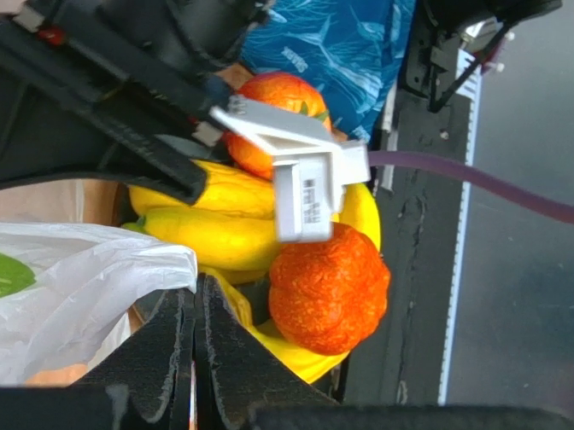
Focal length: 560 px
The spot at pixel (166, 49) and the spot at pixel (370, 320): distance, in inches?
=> 8.3
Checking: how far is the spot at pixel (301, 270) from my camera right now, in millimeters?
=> 326
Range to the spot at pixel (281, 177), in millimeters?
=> 245
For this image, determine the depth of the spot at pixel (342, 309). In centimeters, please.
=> 32.7
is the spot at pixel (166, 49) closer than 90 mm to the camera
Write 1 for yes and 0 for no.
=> 0
